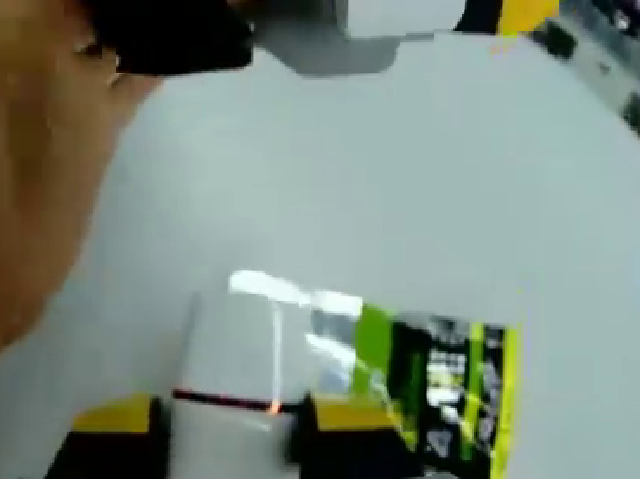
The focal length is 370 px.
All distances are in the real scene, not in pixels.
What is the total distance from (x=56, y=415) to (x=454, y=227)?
0.807 feet

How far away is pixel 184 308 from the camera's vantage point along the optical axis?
0.528 feet

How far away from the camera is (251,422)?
9.0cm

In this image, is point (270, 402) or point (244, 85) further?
point (244, 85)

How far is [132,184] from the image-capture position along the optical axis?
7.70 inches

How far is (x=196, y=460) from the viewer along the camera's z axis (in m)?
0.08

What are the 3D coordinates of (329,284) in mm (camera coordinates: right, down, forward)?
(5, 23, 186)

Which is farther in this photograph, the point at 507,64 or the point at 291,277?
the point at 507,64

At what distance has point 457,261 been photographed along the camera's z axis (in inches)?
8.49

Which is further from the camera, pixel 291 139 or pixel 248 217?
pixel 291 139

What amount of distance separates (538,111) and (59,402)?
0.55 m

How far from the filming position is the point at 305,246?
0.645 ft

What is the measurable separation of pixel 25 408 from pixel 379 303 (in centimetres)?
17.9

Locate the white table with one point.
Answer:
[552, 187]

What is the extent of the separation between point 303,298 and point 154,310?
72 mm

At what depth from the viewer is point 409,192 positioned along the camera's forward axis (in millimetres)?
241

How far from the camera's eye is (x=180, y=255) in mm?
177

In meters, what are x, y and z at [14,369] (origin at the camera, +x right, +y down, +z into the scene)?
(-0.136, 0.063, 0.118)
